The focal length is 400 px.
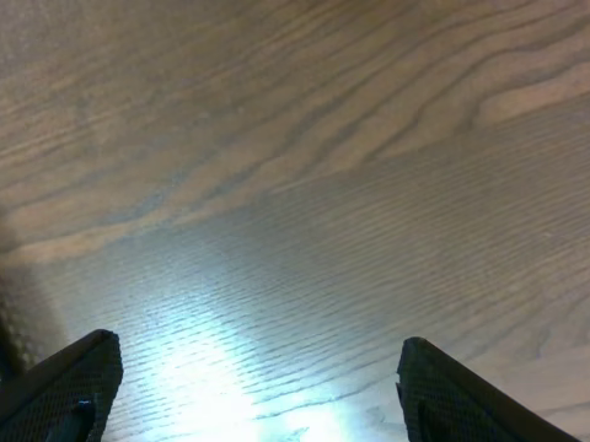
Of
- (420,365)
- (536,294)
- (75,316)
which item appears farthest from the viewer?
(536,294)

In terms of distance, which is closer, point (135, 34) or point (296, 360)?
point (135, 34)

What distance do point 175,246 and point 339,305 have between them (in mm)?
127

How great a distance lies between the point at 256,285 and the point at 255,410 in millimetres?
101

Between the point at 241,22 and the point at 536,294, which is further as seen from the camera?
the point at 536,294

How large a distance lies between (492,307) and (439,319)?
0.039 metres

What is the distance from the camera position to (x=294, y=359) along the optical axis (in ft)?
0.989

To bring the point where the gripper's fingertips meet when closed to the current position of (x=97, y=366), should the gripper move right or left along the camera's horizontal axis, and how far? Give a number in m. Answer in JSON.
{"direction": "left", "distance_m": 0.034}

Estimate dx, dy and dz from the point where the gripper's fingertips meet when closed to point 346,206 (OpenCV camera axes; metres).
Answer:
(0.044, -0.044, 0.190)

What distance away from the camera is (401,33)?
0.879ft

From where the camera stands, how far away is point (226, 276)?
287 millimetres

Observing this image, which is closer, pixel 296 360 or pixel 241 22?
pixel 241 22

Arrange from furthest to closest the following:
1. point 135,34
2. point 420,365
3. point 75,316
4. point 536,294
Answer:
point 536,294 → point 75,316 → point 135,34 → point 420,365

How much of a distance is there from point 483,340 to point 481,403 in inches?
10.73

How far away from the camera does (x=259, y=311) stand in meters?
0.293

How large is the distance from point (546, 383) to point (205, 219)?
0.285 m

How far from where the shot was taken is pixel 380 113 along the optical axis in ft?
0.905

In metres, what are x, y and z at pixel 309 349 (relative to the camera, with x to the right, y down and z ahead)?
(0.010, 0.096, 0.301)

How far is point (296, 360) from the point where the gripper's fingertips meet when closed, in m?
0.219

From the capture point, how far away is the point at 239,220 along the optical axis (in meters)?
0.280

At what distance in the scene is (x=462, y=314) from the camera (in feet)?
1.001

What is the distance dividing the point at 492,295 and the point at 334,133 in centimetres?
16.5

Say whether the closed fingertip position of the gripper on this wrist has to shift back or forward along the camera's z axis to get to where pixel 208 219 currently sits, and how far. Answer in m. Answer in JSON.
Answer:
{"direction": "forward", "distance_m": 0.184}

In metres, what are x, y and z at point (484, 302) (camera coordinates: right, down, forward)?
(0.138, 0.060, 0.305)

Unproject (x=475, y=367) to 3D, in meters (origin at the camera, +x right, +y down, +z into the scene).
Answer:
(0.135, 0.111, 0.313)

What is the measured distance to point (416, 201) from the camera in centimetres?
28.8

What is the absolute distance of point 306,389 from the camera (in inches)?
12.06
